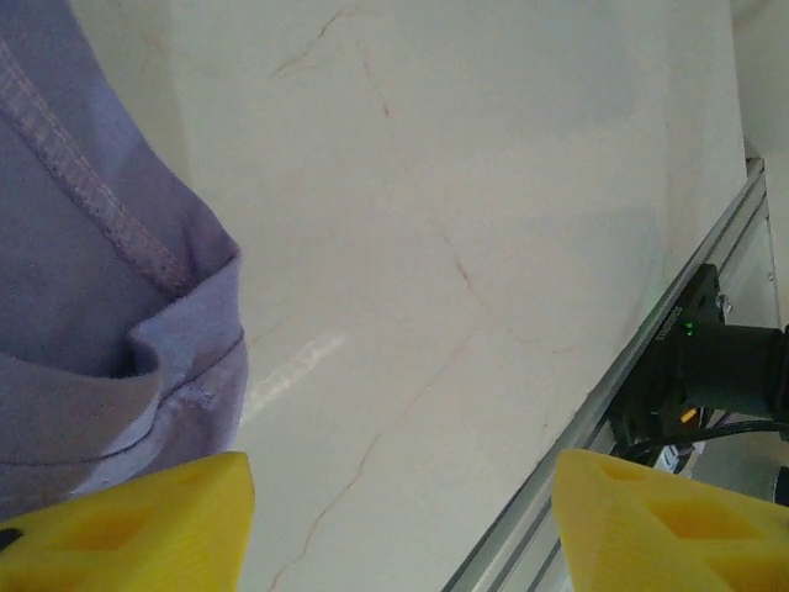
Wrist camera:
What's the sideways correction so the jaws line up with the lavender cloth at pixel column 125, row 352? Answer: 2.8 inches left
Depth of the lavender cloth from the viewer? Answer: approx. 4.9 inches
